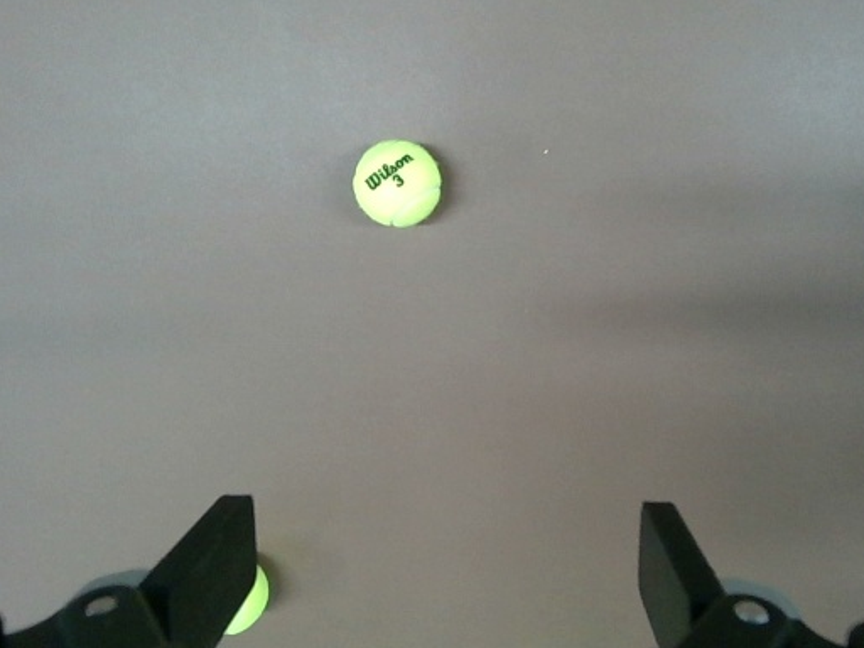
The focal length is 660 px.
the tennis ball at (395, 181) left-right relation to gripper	left
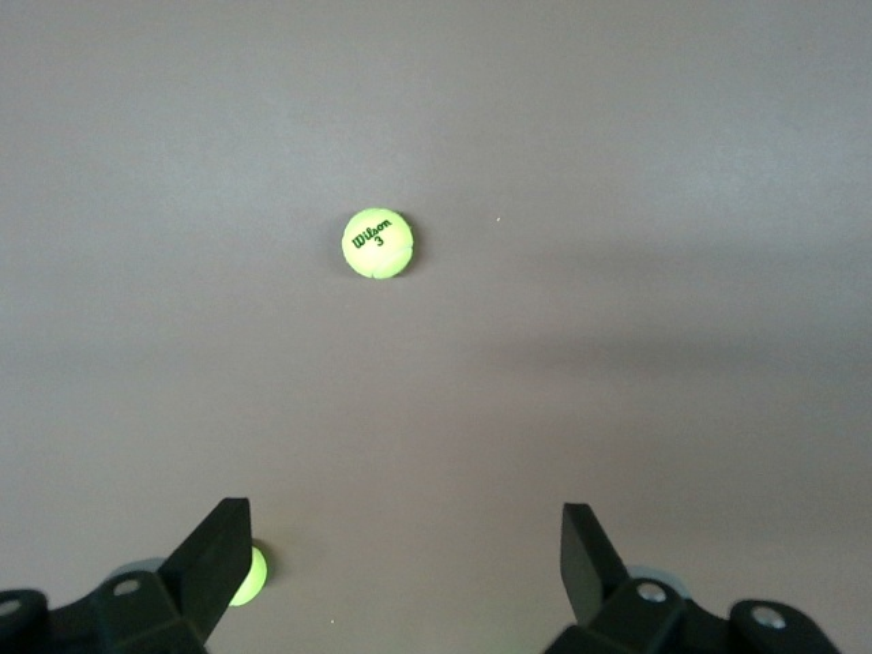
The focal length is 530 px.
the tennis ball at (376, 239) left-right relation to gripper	left
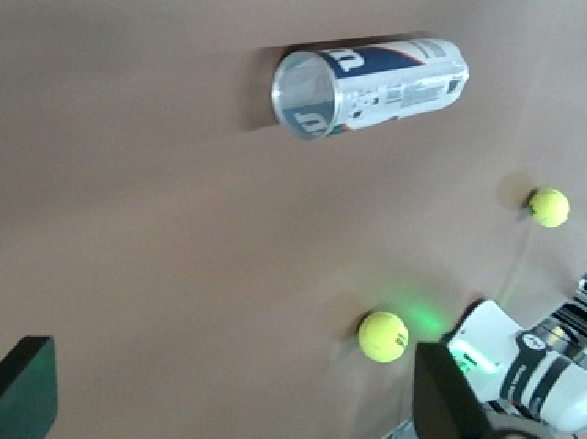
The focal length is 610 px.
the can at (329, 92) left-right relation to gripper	right
